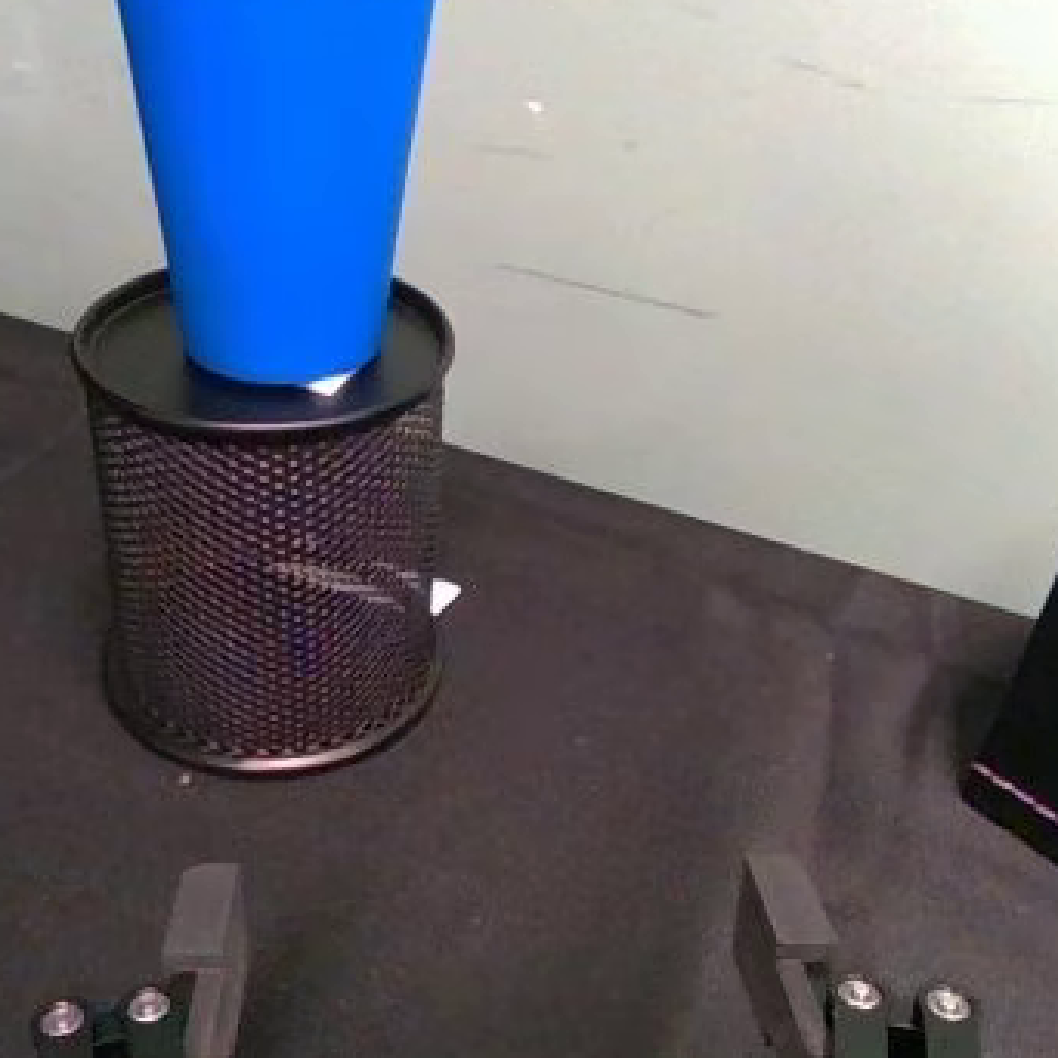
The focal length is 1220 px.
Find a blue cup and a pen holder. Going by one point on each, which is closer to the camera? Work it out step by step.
Blue cup: pixel (273, 140), depth ≈ 21.9 cm
Pen holder: pixel (273, 552), depth ≈ 25.3 cm
Depths: 21.9 < 25.3
Closer: blue cup
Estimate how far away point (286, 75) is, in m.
0.212
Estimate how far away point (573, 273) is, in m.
0.661
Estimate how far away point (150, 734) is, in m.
0.295
